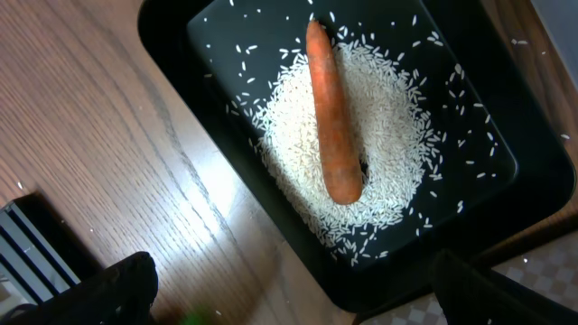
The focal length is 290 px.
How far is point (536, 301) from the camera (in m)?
0.060
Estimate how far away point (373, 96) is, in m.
0.223
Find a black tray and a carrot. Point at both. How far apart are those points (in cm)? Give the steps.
Black tray: at (535, 180), depth ≈ 21.6 cm
Carrot: at (338, 152), depth ≈ 21.1 cm
Difference in the image plane ≈ 15.0 cm
Depth difference = 21.6 - 21.1 = 0.5 cm
Straight-line distance = √(difference in the image plane² + depth difference²) = √(15.0² + 0.5²) = 15.0 cm
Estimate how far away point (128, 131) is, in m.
0.249
